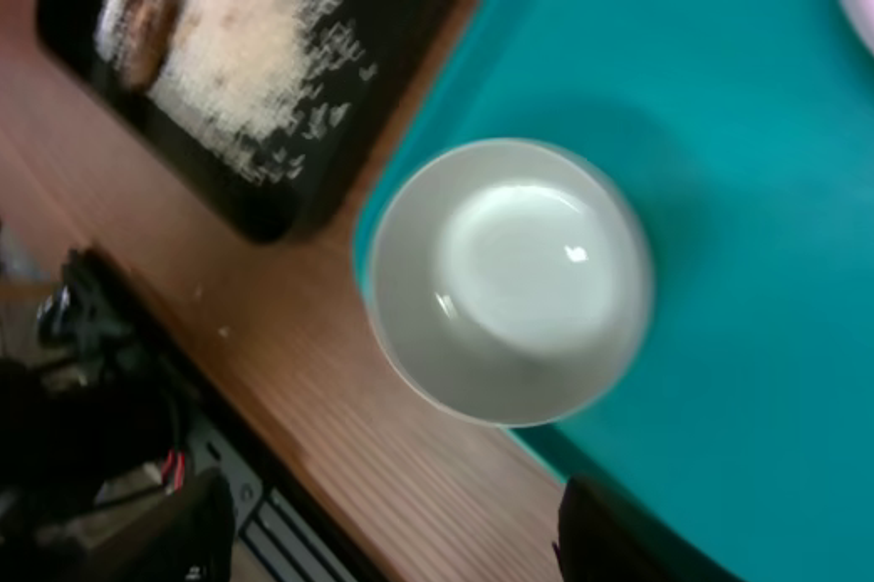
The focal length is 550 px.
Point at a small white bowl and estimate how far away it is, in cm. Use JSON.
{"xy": [510, 275], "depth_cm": 26.7}
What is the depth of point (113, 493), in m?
0.327
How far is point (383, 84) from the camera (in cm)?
26.8
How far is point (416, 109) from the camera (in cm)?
28.9
